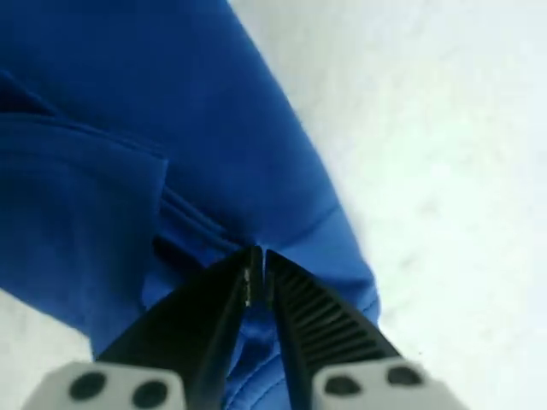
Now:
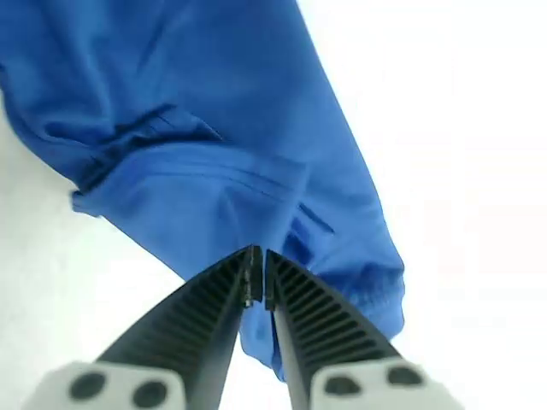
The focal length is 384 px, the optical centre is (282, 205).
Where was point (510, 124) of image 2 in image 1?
out of view
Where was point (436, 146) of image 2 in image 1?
[428, 58]
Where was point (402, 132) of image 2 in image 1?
[366, 41]
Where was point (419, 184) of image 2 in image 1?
[403, 128]
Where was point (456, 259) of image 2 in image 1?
[475, 237]
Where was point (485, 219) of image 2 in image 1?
[521, 173]
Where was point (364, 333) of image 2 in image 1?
on the gripper
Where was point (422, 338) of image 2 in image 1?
[428, 349]
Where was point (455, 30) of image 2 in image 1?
out of view
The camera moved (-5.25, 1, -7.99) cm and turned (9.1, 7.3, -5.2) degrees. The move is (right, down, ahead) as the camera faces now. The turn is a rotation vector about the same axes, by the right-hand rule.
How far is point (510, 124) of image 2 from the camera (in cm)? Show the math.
In image 1: out of view, so can't triangulate
Depth ≈ 22.2 cm
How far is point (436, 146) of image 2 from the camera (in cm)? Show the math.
In image 1: (428, 58)
Lens distortion: small
Without the rotation = (428, 58) rotated by (-9.1, -7.3, 5.2) degrees = (378, 139)
Disparity in x = 378 − 436 = -58 px
Pixels from centre = 378 − 282 = 96 px
Depth = (focal length × move right − pixels from centre × move ahead) ÷ disparity = (384 × (-5.25) − 96 × (-7.99)) ÷ (-58) = (-2016 − (-767.04)) ÷ (-58) = -1248.96 ÷ (-58) = 21.5 cm
